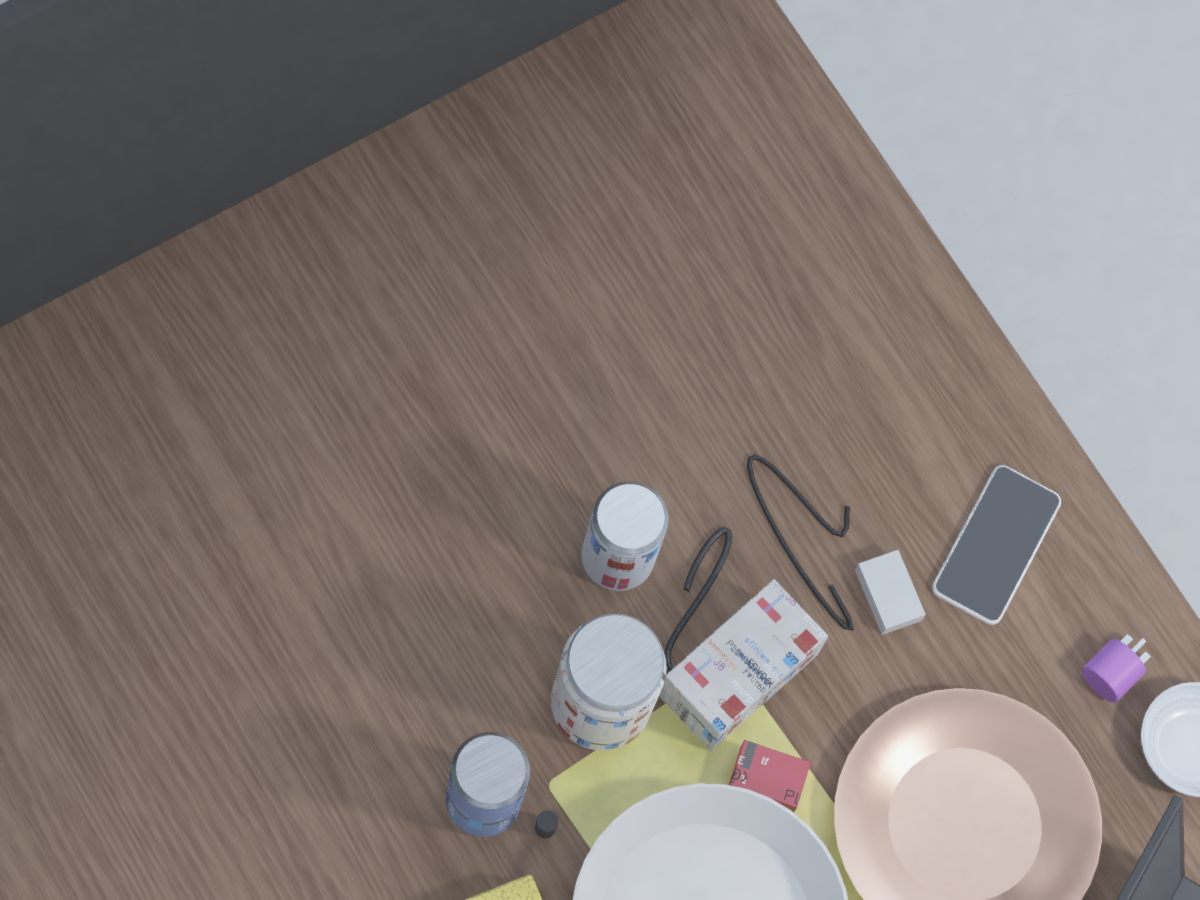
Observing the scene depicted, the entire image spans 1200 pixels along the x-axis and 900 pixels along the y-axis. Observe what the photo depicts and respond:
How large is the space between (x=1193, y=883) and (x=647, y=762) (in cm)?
49.1

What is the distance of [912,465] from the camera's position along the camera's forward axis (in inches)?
111.83

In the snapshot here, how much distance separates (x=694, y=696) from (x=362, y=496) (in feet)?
1.167

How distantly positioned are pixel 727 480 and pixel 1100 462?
82.3cm

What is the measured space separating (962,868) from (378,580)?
574mm

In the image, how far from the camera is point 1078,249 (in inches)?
141.40

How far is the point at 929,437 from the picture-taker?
112.23 inches

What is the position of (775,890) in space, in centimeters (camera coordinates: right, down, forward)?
(15.2, 38.3, 269.8)

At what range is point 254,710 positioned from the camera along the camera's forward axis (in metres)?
2.714

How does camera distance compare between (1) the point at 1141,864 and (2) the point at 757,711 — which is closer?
(1) the point at 1141,864

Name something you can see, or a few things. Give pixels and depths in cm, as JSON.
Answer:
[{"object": "box", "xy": [770, 773], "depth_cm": 271.0}, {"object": "cap", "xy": [546, 824], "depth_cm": 267.4}]

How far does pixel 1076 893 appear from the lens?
8.878 ft

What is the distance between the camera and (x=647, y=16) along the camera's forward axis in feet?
9.721

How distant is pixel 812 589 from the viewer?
2.789m

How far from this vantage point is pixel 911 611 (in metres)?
2.774

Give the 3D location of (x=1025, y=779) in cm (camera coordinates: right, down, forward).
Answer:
(37.7, 29.2, 275.0)

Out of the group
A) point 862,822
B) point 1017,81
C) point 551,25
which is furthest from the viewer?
point 1017,81

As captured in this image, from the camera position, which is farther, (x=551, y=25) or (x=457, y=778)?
(x=551, y=25)
